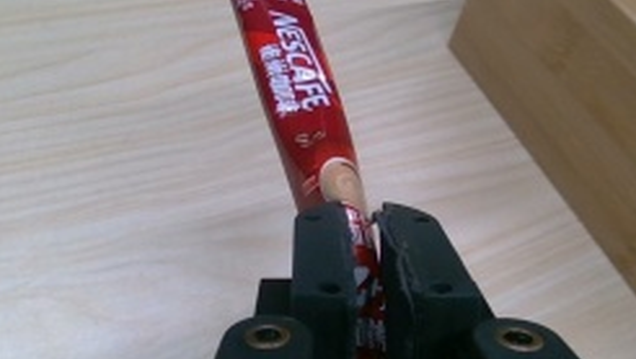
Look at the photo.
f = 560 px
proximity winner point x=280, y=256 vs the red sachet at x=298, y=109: the red sachet at x=298, y=109
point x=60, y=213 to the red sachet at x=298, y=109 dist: 131 millimeters
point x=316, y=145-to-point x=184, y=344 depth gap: 75 millimeters
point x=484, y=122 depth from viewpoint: 265 millimeters
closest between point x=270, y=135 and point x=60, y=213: point x=60, y=213
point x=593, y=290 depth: 212 millimeters
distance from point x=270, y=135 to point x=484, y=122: 101 millimeters
